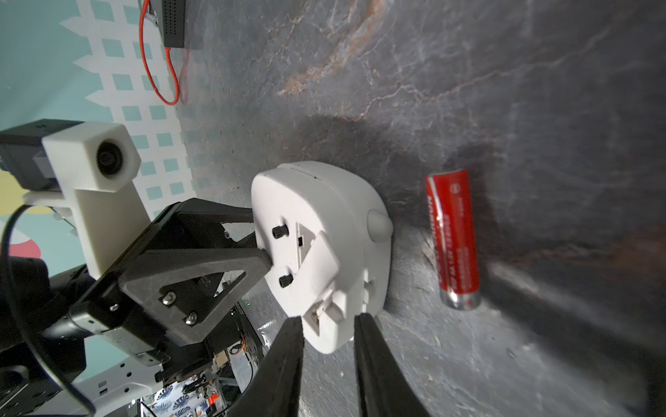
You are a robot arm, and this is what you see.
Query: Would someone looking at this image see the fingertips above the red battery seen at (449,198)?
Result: No.
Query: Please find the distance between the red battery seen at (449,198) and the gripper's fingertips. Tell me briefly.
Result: 6.8cm away.
